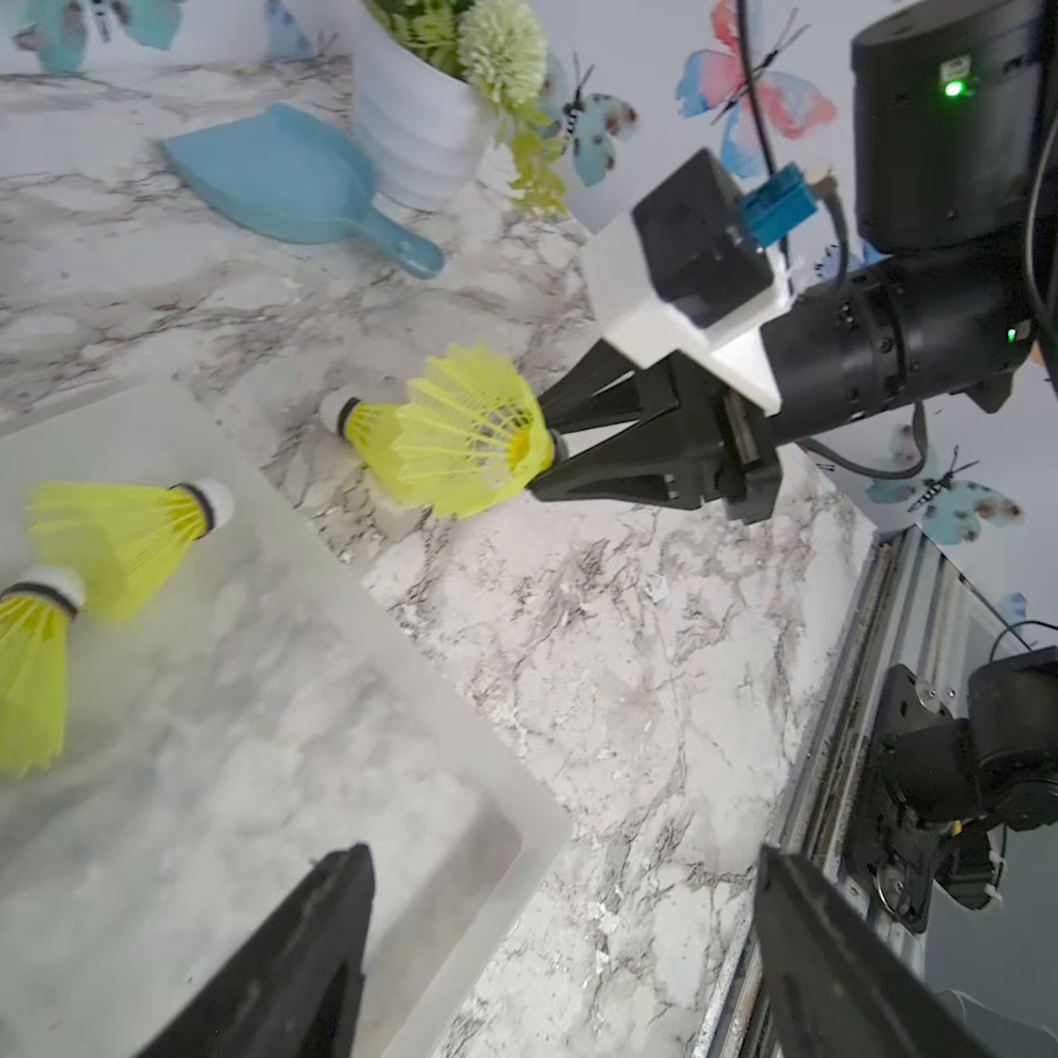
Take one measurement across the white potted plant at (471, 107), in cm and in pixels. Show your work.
Real size ≈ 14.8 cm
Opposite edges: (353, 107), (538, 107)
Apparent size = 538 - 353 = 185 px
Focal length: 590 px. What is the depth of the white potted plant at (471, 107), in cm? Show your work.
Depth = focal length · real size / apparent size = 590 · 14.8 / 185 = 47.2 cm
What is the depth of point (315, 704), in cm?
30.5
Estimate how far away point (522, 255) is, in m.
0.566
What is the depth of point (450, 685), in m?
0.341
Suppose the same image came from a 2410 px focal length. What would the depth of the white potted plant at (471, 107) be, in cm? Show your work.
Depth = focal length · real size / apparent size = 2410 · 14.8 / 185 = 192.8 cm
